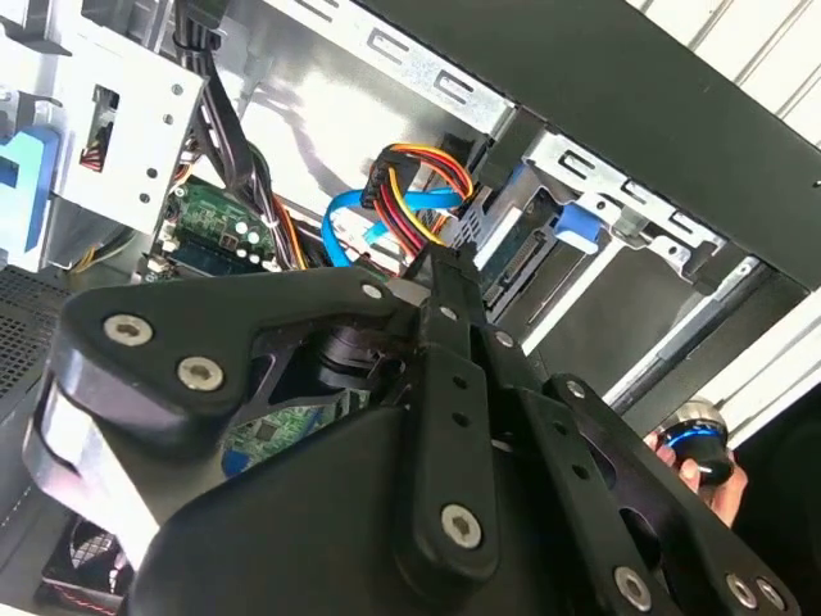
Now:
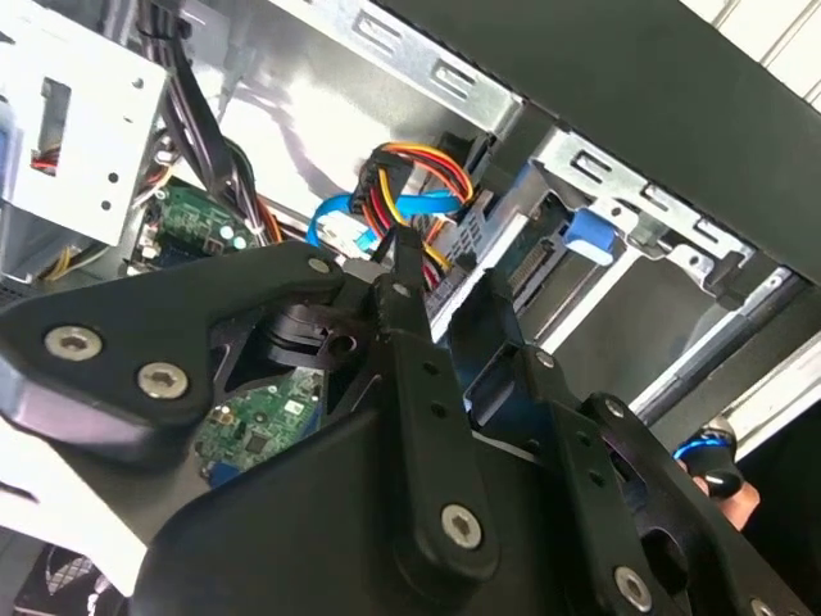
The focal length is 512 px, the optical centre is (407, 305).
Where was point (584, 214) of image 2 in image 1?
[572, 208]
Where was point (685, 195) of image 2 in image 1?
[662, 191]
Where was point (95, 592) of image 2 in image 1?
[115, 568]
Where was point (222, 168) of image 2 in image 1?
[244, 167]
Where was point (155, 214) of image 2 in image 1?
[175, 211]
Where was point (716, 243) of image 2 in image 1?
[691, 233]
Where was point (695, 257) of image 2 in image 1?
[674, 247]
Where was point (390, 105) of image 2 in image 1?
[396, 109]
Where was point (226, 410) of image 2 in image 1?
hidden
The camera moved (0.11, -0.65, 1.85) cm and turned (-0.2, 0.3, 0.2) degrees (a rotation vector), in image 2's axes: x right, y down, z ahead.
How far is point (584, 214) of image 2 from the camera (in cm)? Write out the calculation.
Match in image 1: (572, 208)
Lens distortion: small
Without the rotation = (572, 208) rotated by (0.2, -0.3, -0.2) degrees = (569, 206)
Parallax in x = 569 - 584 = -15 px
Pixels from centre = 569 - 407 = 162 px
Depth = (focal length * move right - pixels from centre * move ahead) / parallax = (512 * 0.11 - 162 * 1.85) / (-15) = (56.32 - 299.7) / (-15) = -243.38 / (-15) = 16.2 cm
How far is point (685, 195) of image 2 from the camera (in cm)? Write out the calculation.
Match in image 1: (662, 191)
Lens distortion: small
Without the rotation = (662, 191) rotated by (0.2, -0.3, -0.2) degrees = (658, 189)
Parallax in x = 658 - 685 = -27 px
Pixels from centre = 658 - 407 = 251 px
Depth = (focal length * move right - pixels from centre * move ahead) / parallax = (512 * 0.11 - 251 * 1.85) / (-27) = (56.32 - 464.35) / (-27) = -408.03 / (-27) = 15.1 cm
